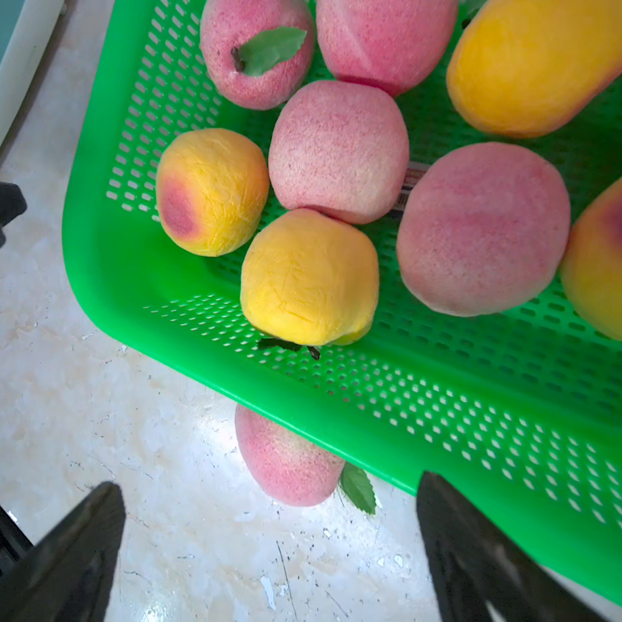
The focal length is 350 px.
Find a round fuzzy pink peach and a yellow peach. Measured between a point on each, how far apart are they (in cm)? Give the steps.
Round fuzzy pink peach: pixel (234, 20), depth ~ 20.6 cm
Yellow peach: pixel (213, 180), depth ~ 19.9 cm
Offset in the image plane ~ 9.1 cm
Depth offset = 20.6 - 19.9 = 0.7 cm
Distance = sqrt(offset in the image plane**2 + depth offset**2) = sqrt(9.1**2 + 0.7**2) = 9.1 cm
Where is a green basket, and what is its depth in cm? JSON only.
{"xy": [610, 446], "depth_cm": 17.3}
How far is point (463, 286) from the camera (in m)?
0.162
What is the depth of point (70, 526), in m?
0.076
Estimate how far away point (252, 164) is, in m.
0.212
